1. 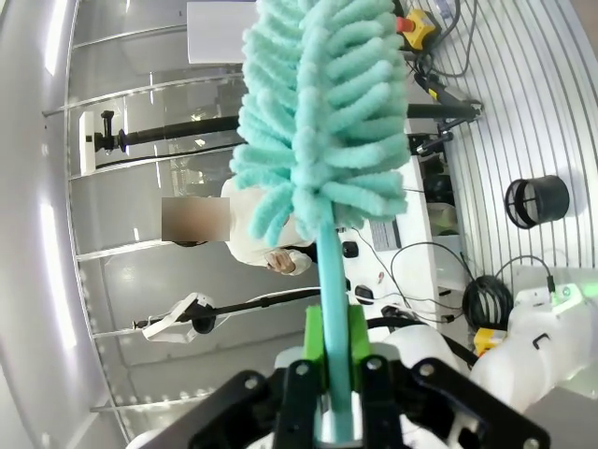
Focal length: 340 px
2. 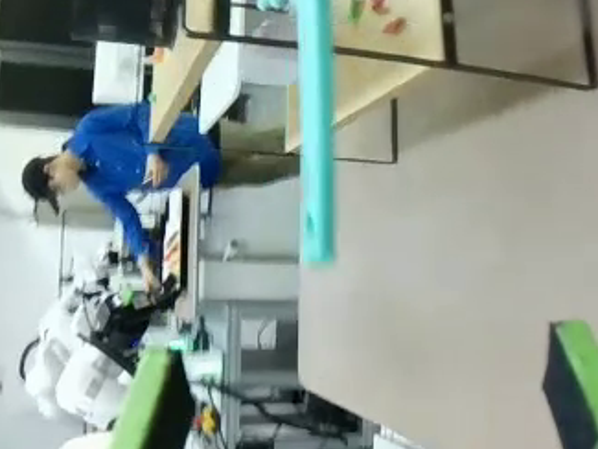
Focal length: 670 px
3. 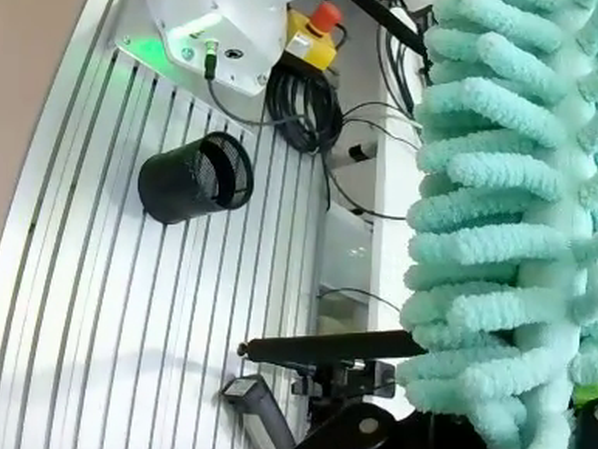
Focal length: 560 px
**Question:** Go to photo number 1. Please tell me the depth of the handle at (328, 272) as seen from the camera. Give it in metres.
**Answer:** 0.13 m

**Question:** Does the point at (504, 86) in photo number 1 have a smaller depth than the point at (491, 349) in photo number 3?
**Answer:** No

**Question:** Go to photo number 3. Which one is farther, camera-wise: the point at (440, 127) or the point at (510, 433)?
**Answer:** The point at (440, 127)

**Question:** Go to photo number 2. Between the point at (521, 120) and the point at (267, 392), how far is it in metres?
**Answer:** 2.02 m

